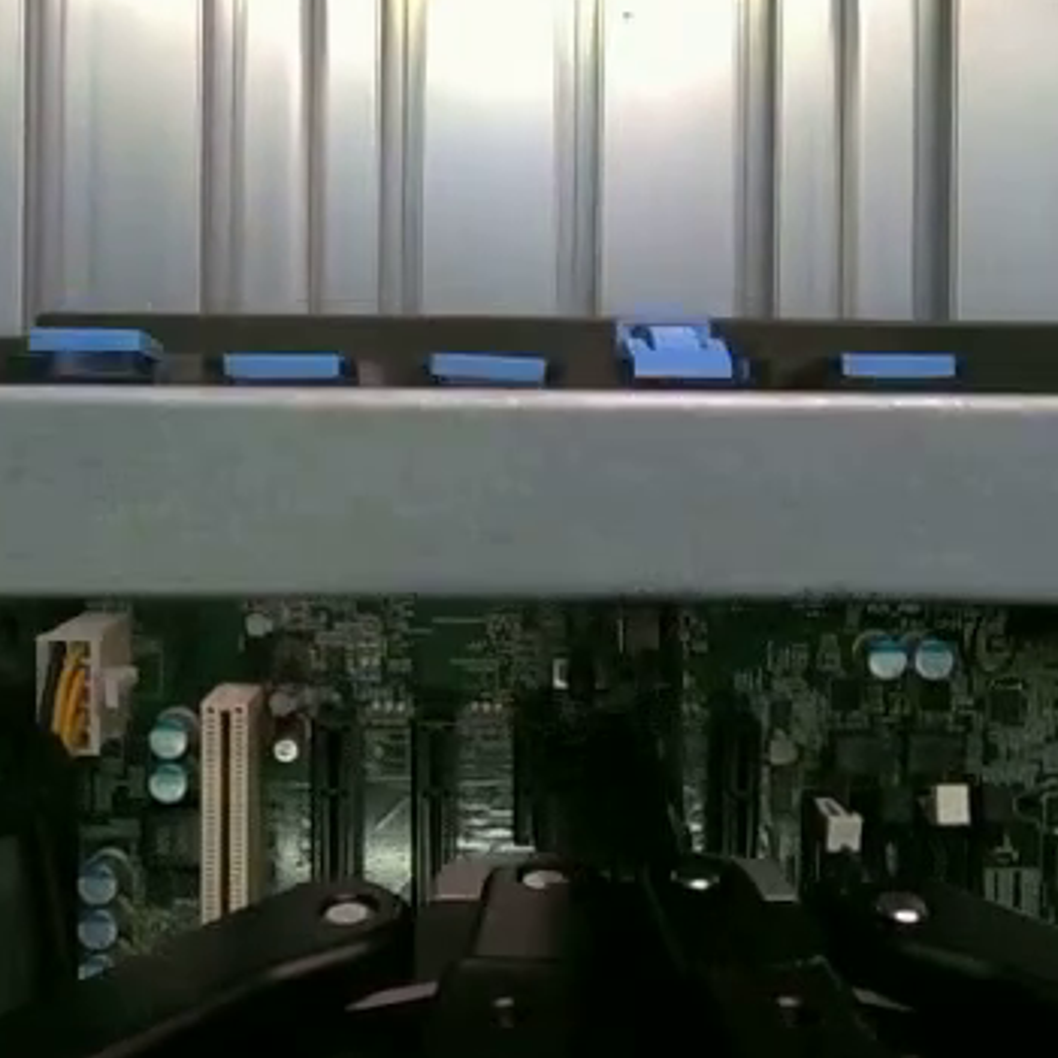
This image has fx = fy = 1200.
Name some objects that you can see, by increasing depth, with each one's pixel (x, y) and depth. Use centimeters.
1. blue plastic clip: [853, 367]; 11.8 cm
2. blue plastic clip: [476, 370]; 11.9 cm
3. blue plastic clip: [58, 352]; 11.9 cm
4. blue plastic clip: [234, 367]; 12.0 cm
5. blue plastic clip: [648, 352]; 12.8 cm
6. white power connector: [104, 639]; 22.7 cm

